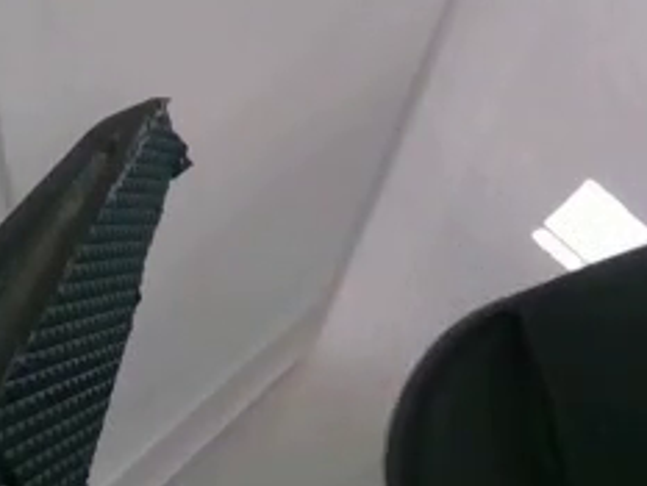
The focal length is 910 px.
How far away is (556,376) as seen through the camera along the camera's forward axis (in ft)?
0.892

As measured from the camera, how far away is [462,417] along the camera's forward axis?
286mm

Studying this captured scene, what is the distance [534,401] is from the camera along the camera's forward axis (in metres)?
0.280

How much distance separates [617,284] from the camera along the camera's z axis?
27.1cm

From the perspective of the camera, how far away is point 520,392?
0.284 m

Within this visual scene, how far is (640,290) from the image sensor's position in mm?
269

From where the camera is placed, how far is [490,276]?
95.4cm
